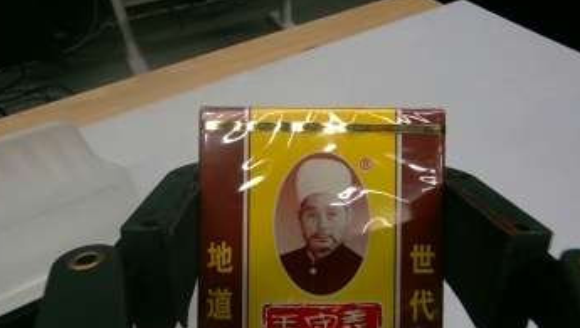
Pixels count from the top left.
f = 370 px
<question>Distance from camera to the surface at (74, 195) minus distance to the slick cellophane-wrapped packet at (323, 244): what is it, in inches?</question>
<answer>6.6</answer>
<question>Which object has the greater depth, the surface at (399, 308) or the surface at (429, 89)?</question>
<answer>surface at (429, 89)</answer>
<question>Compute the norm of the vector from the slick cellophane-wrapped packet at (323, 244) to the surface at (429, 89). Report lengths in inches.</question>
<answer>13.8</answer>
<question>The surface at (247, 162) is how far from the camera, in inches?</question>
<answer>3.5</answer>
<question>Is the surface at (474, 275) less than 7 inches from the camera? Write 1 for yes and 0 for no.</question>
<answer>1</answer>
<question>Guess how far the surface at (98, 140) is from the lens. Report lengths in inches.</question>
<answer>13.5</answer>
